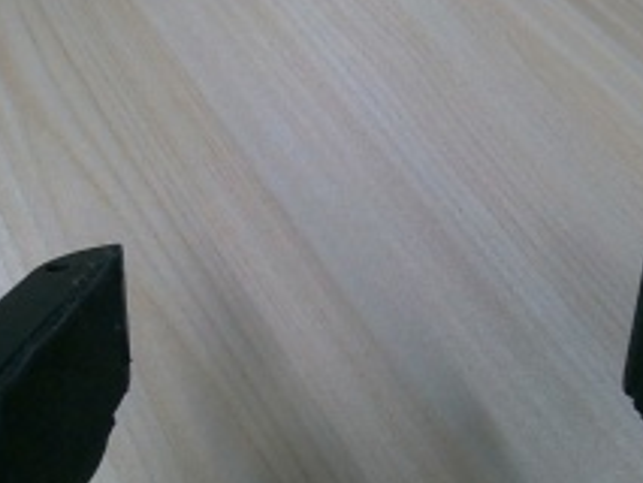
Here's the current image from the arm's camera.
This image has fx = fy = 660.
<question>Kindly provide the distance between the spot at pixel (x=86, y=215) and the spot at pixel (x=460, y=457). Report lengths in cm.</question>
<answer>Roughly 9.8 centimetres</answer>
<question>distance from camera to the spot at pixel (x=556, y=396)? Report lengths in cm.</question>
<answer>Roughly 13.8 centimetres</answer>
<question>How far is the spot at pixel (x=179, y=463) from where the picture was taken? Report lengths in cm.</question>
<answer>Roughly 13.1 centimetres</answer>
